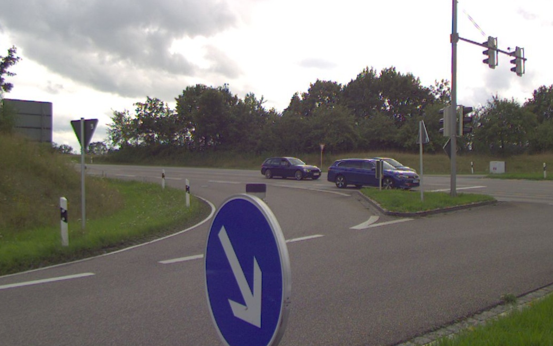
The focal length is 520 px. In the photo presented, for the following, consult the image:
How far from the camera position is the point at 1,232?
41.2ft

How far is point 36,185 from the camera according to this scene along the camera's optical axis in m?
17.1

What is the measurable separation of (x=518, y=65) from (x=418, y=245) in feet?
60.8

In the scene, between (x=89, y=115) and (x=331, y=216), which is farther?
(x=331, y=216)

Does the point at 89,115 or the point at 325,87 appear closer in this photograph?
the point at 89,115

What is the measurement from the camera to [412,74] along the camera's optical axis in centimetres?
7876

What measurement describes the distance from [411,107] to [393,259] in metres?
66.6

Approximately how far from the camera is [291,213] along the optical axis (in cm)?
1586

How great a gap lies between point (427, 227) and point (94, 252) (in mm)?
7522

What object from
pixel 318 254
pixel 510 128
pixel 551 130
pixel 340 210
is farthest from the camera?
pixel 551 130

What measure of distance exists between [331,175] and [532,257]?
1860 cm

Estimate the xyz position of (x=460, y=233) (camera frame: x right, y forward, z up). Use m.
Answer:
(4.02, 11.58, -1.28)

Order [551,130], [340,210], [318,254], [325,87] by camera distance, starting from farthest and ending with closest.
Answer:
[325,87]
[551,130]
[340,210]
[318,254]

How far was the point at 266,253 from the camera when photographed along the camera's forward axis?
30.9 ft

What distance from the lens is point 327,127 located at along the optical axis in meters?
61.0

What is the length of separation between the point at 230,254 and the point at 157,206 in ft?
31.2

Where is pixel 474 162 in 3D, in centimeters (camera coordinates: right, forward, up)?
(1934, 5161, 104)

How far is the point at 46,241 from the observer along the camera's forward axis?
10064 mm

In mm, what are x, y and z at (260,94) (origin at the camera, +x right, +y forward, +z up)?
(-2455, 79323, 11470)

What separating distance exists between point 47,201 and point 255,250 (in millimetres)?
9468

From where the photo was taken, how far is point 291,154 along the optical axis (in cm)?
6234

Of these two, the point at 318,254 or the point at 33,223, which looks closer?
the point at 318,254

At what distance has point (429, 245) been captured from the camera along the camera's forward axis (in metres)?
10.0
